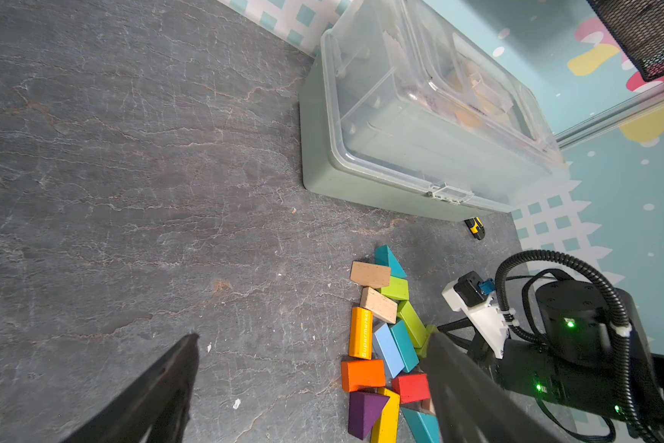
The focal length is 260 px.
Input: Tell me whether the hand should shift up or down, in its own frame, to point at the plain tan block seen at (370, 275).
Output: down
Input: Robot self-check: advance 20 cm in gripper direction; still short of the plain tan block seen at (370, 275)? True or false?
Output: true
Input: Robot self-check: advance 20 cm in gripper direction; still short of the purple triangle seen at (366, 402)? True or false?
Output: false
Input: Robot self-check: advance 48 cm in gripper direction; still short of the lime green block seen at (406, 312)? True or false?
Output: false
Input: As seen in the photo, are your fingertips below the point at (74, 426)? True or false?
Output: false
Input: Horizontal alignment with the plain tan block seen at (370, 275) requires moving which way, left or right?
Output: right
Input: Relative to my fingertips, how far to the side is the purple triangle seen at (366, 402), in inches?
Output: 2.5 in to the right
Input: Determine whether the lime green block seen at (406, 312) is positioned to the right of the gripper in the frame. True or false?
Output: true
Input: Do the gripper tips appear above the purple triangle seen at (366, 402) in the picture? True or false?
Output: true
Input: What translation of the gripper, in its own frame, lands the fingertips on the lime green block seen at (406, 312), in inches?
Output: 5.8 in to the right, 9.0 in down, 8.9 in forward
